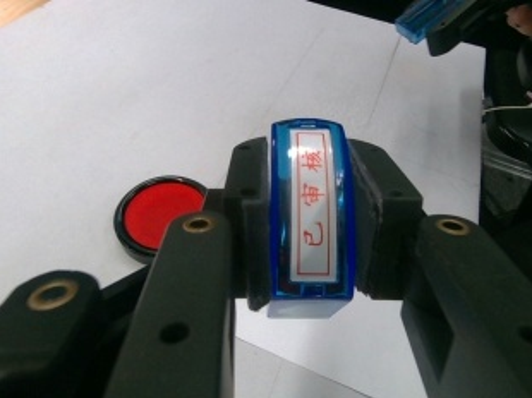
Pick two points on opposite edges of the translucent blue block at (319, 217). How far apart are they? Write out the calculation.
Actual size ≈ 2.0 cm
Edge pixels: (270, 217), (354, 218)
Apparent size = √((354 - 270)² + (218 - 217)²) = 84 px
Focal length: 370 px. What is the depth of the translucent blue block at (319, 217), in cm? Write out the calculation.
Depth = focal length × actual size / apparent size = 370 × 2.0 / 84 = 8.8 cm
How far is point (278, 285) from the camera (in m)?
0.09
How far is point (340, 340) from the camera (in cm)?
22.4
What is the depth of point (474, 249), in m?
0.07
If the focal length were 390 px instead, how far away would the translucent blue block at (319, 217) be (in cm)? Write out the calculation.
Depth = focal length × actual size / apparent size = 390 × 2.0 / 84 = 9.3 cm
